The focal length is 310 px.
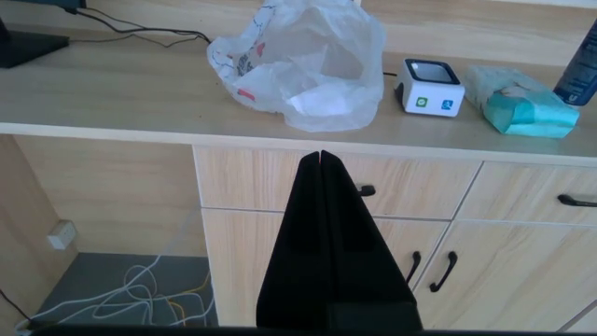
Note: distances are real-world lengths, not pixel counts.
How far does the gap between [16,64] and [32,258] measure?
2.646ft

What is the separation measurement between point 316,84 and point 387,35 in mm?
555

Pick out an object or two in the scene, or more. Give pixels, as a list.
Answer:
- bag (298,61)

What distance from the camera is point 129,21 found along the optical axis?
0.77m

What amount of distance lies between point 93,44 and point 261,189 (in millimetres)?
557

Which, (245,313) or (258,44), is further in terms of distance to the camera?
(245,313)

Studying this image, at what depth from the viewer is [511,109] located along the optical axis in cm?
49.5

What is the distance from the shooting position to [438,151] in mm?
463

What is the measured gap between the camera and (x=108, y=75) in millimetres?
575

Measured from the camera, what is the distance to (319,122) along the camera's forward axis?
44.8 cm

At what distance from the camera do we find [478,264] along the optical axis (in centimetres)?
63.7

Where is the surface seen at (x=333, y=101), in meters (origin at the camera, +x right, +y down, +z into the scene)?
(0.036, -0.086, 0.359)

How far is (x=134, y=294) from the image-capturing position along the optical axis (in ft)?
3.91

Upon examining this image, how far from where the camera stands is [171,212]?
3.862ft

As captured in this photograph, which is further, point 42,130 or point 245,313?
point 245,313

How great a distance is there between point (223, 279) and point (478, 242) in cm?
51.3

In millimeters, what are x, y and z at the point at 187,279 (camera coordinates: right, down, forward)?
(-466, 418, 1253)

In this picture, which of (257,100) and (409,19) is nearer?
(257,100)
